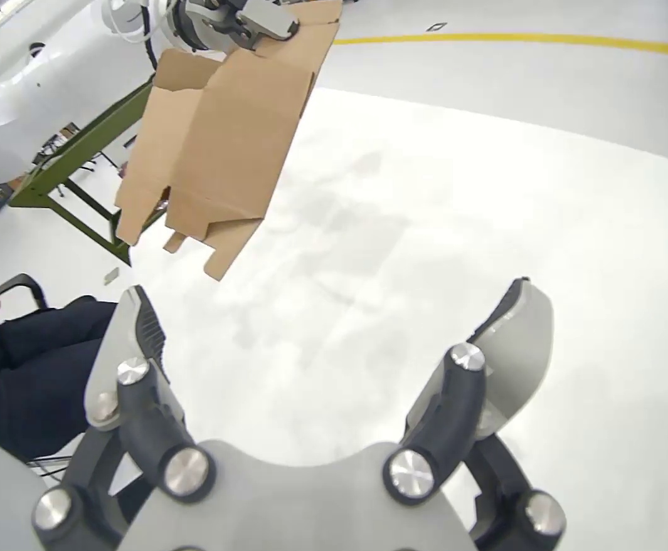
1. What's the distance to the carton at (233, 129) from the camera position? Answer in inches.
8.4 inches
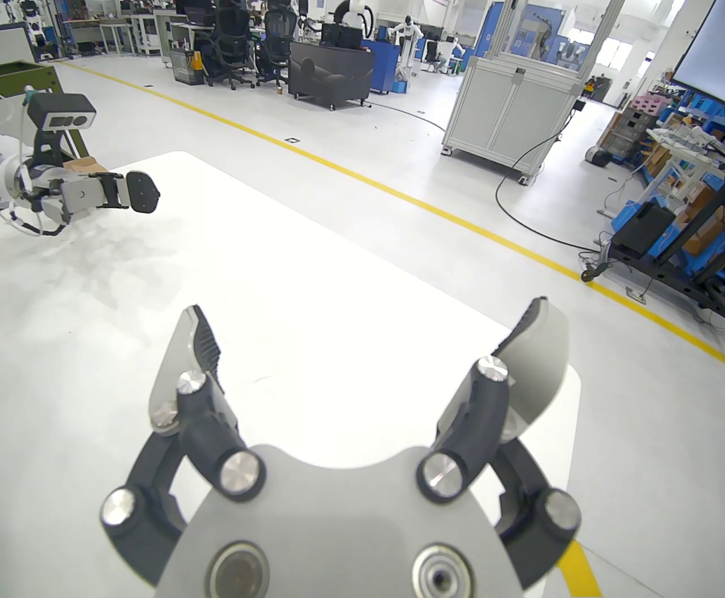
2. What's the distance to point (591, 435) from the camera position? Answer in inches.
36.6 inches
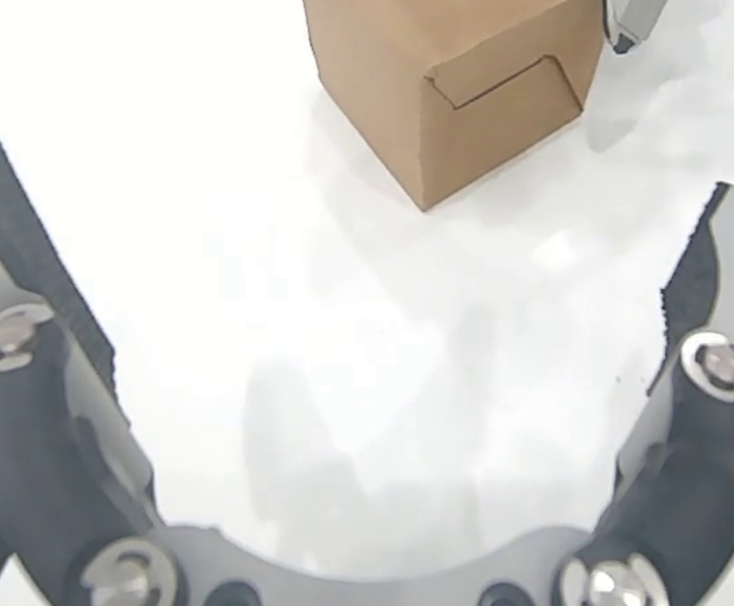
3. What's the distance to point (294, 89) from the camera position? Answer in inches.
10.9 inches
